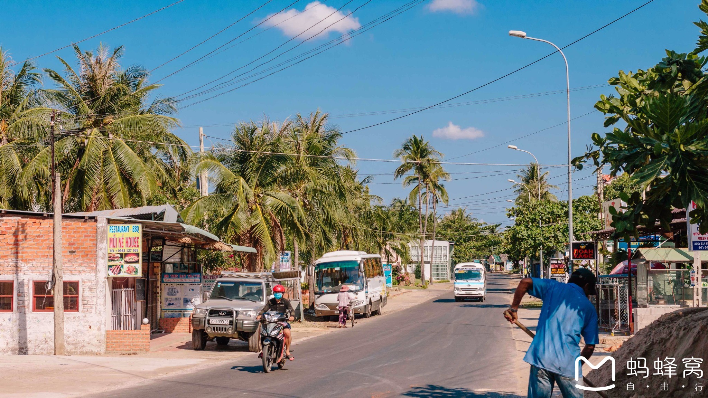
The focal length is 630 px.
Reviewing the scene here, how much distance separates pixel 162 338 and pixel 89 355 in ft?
14.4

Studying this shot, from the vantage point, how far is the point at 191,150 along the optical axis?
92.9 ft

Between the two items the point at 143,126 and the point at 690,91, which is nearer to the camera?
the point at 690,91

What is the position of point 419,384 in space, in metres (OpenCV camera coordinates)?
(1.12, 3.18, 10.79)

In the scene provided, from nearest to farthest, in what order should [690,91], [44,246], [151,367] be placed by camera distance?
[690,91] → [151,367] → [44,246]

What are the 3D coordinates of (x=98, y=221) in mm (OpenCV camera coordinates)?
(-6496, 567, 15961)

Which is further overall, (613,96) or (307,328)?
(307,328)

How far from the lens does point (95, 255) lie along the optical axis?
1598cm

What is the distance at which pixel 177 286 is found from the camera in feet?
69.5

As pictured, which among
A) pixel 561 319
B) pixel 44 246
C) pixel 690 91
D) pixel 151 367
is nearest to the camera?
pixel 561 319

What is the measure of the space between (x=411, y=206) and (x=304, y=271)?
16264 mm

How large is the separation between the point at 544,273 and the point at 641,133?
5456cm

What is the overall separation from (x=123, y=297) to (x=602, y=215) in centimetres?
2114

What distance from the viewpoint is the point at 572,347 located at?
18.7 feet

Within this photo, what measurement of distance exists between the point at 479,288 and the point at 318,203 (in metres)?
14.8

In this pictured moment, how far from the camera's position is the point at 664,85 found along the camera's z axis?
6.75 metres

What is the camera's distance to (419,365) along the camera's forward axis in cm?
1327

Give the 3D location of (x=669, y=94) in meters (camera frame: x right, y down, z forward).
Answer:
(2.92, -0.96, 5.80)

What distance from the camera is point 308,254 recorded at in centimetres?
3894

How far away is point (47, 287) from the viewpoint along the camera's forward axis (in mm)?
15539

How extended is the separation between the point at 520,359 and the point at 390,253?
1924 inches

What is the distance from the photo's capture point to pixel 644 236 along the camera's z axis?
841 inches
